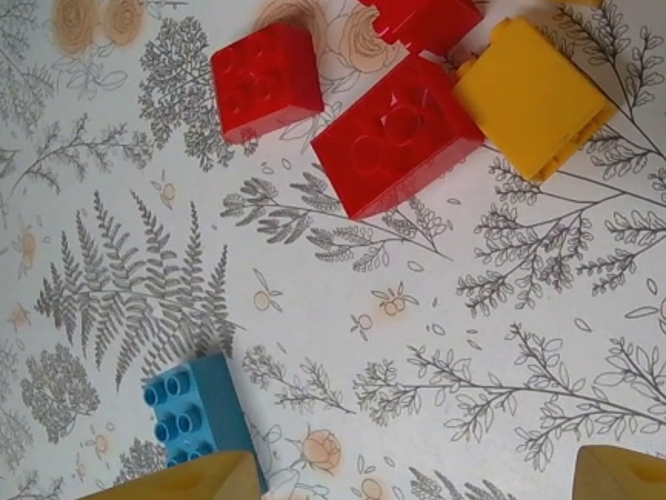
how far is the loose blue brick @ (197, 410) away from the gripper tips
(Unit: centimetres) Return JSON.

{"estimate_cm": 18.3}

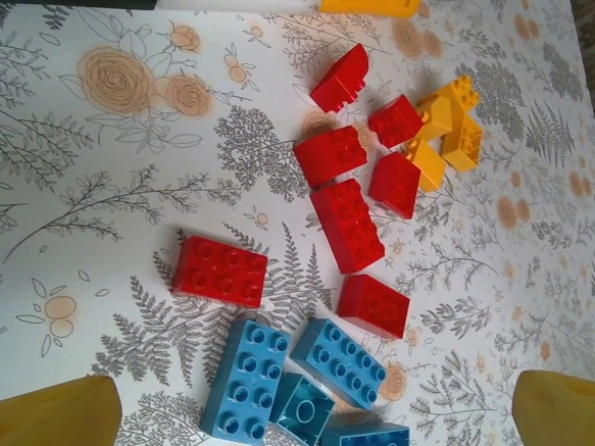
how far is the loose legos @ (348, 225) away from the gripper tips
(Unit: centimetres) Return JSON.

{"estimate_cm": 19.7}

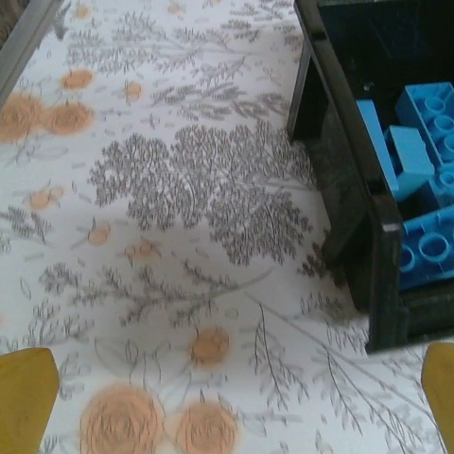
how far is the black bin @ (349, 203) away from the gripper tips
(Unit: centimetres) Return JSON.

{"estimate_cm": 9.7}

